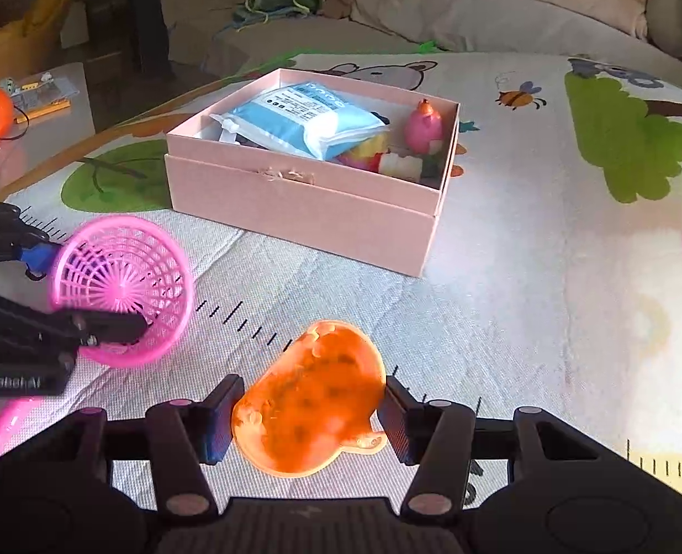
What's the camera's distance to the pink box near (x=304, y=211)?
Somewhere near 27.4 centimeters.
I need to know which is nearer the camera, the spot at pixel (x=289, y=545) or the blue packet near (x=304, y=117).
The spot at pixel (x=289, y=545).
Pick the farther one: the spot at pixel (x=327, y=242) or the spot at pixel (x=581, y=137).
The spot at pixel (x=581, y=137) is farther.
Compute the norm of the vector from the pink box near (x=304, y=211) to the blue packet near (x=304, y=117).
7.7 centimeters or so.
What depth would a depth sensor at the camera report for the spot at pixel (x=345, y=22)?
The depth is 144.3 centimeters.
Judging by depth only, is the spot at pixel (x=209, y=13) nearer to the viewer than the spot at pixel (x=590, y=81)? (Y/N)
N
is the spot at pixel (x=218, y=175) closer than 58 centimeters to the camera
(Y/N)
Y
